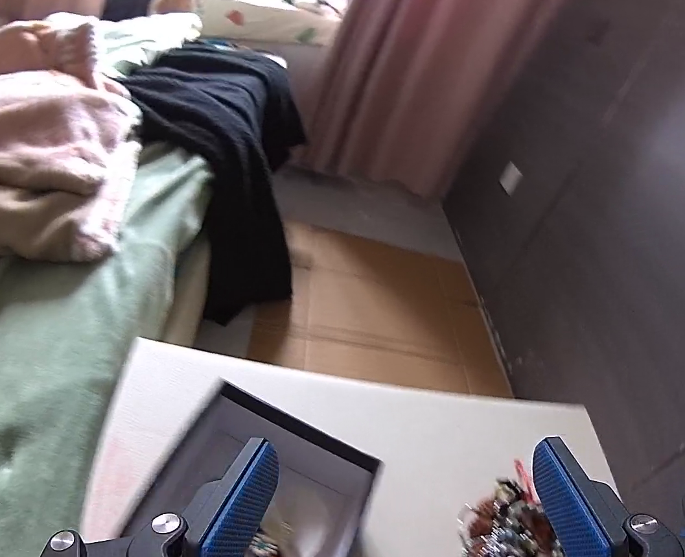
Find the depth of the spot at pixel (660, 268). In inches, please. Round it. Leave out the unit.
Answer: 23
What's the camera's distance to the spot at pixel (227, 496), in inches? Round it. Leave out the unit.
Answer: 3
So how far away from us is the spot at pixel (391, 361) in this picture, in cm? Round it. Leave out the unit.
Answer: 94
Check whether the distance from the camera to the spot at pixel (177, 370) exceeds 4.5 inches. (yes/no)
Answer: Yes.
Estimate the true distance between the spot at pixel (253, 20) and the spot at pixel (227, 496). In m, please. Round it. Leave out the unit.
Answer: 1.61
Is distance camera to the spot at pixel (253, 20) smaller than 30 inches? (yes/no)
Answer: No.
